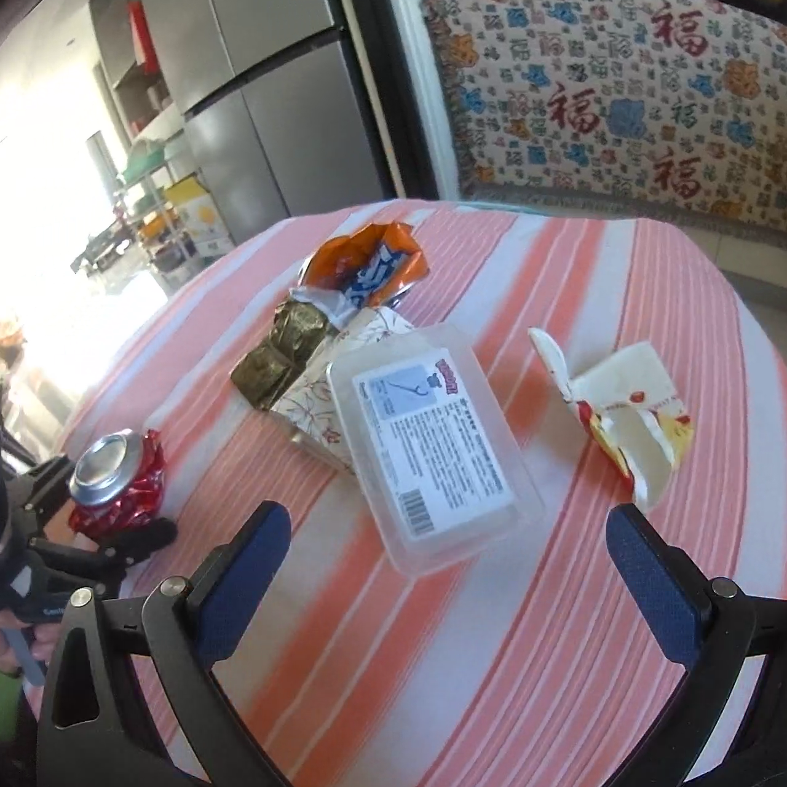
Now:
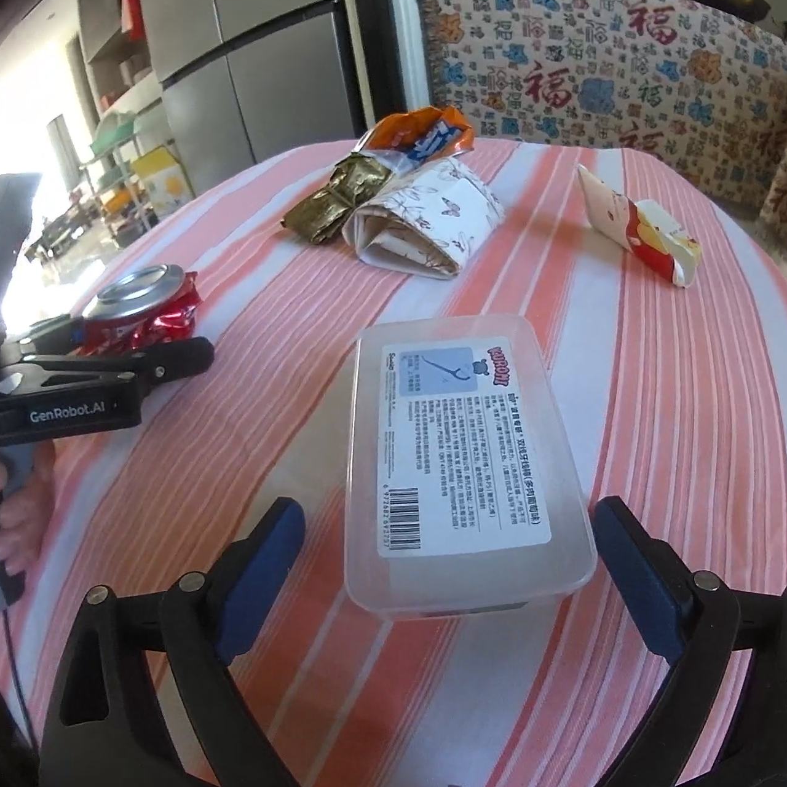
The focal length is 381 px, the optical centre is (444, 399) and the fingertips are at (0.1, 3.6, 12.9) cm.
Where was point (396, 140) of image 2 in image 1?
[339, 267]
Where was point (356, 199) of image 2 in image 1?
[294, 356]
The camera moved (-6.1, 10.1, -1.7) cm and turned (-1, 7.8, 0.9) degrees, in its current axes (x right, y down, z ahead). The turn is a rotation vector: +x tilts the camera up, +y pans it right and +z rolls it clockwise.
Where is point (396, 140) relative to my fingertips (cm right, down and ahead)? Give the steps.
In image 1: (339, 267)
Lens distortion: significant, but it mostly cancels in the depth
With the camera's turn undone = (339, 267) rotated by (1, -7.8, -0.9) degrees = (277, 255)
Shift in x = 277 - 396 = -119 px
Pixels from centre = 277 - 444 = -167 px
Depth = (focal length * move right - pixels from centre * move ahead) / shift = (381 * (-6.1) - (-167) * (-1.7)) / (-119) = (-2324.1 - 283.9) / (-119) = -2608 / (-119) = 21.9 cm
Right of the camera: about -3.4 cm
Down from the camera: about -18.1 cm
From the fingertips = (right, down, depth) - fingertips = (-3.4, -18.1, 21.9) - (0.1, 3.6, 12.9) = (-3.5, -21.7, 9.0) cm
Between the fingers? no
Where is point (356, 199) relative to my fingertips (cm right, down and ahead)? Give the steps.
In image 1: (294, 356)
Lens distortion: too large to triangulate
Estimated depth: about 21.8 cm
Right of the camera: about -5.7 cm
Down from the camera: about -13.0 cm
From the fingertips = (right, down, depth) - fingertips = (-5.7, -13.0, 21.8) - (0.1, 3.6, 12.9) = (-5.8, -16.6, 8.9) cm
Between the fingers? no
